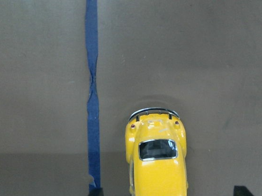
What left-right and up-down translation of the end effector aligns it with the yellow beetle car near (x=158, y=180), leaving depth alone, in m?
0.006 meters to the left, then 0.013 meters up
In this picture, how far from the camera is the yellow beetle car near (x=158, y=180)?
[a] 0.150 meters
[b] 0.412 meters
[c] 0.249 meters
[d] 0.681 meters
a
